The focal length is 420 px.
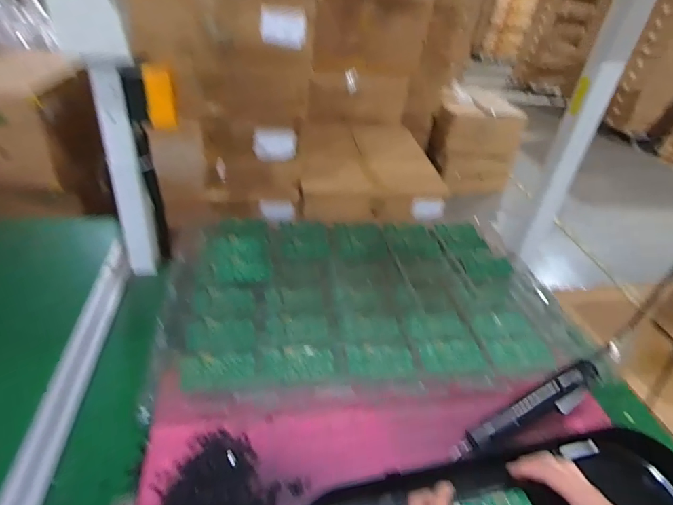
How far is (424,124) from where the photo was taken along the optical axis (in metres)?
2.40

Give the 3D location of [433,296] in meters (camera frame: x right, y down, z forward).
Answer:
(0.170, 0.077, 0.748)

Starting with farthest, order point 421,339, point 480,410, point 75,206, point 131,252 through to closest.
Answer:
point 75,206 → point 131,252 → point 421,339 → point 480,410

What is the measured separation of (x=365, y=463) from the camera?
51.7 cm

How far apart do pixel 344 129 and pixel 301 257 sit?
1027 mm

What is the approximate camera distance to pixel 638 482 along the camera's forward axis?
20.75 inches

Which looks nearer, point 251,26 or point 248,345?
point 248,345

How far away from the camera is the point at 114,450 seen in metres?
0.52

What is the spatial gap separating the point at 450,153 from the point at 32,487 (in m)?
2.58

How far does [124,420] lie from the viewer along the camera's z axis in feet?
1.81

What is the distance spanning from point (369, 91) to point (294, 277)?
4.418 feet

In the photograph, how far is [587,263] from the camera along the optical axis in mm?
2256

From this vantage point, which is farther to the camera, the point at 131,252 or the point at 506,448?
the point at 131,252

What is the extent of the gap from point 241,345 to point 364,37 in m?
1.40

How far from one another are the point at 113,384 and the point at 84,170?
88.1 cm

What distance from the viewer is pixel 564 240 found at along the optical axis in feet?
7.55

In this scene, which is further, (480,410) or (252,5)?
(252,5)

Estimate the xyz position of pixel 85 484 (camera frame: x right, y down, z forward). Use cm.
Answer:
(-27.9, 25.9, 47.1)

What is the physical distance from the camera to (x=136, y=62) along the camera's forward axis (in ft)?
1.80

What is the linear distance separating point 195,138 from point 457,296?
0.82m

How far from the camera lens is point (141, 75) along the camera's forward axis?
0.57m

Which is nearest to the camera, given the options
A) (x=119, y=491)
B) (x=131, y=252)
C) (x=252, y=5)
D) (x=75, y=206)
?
(x=119, y=491)

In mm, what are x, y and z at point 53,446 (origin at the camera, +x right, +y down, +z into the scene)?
(-340, 233, 509)
